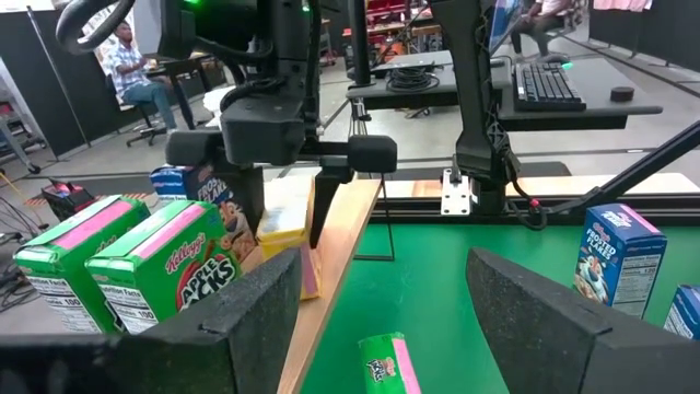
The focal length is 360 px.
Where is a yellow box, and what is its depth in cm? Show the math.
Pixel: (286, 222)
Edge pixels: (259, 241), (308, 237)
Span in pixels = sqrt((308 - 259)**2 + (241 - 237)**2) = 49 px
Real span ~ 4.0 cm
Distance from the camera = focal length * real span / span in pixels = 360 * 4.0 / 49 = 29.4 cm
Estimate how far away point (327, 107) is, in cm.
393.6
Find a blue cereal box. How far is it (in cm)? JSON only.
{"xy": [623, 242], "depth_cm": 36.2}
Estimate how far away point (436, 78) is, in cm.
101.5
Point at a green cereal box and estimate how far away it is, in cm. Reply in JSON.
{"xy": [51, 256], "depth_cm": 21.6}
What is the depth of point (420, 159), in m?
2.95
